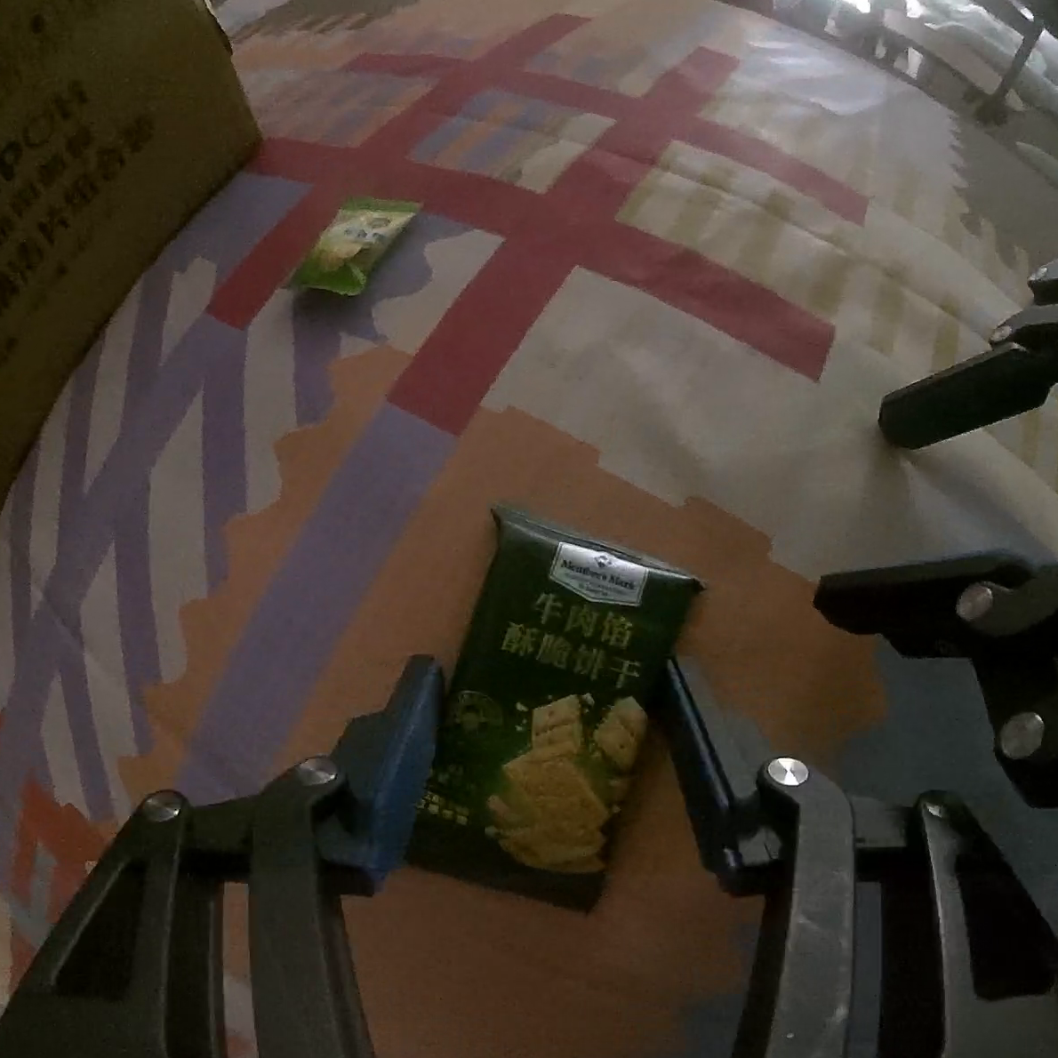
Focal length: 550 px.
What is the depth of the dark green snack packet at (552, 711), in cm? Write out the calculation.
Real size ~ 4.3 cm
Edges: (451, 683), (643, 737)
Size in the image = sqrt((643 - 451)**2 + (737 - 683)**2) = 199 px
Distance from the camera = focal length * real size / size in the image = 550 * 4.3 / 199 = 11.9 cm
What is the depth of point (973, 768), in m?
0.116
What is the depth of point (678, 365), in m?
0.146
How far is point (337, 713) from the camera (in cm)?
12.3
